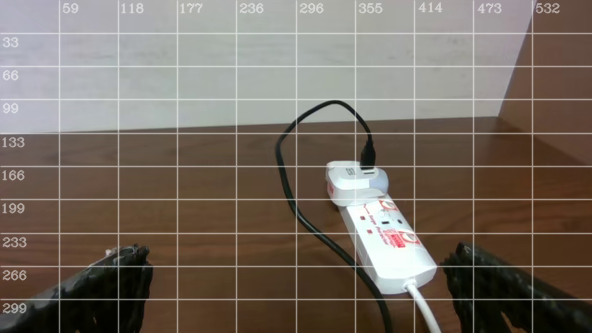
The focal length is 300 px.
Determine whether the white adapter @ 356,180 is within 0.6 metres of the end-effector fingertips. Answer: yep
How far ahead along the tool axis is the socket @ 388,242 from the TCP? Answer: 0.165 metres
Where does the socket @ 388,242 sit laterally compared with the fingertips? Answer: right by 0.093 metres
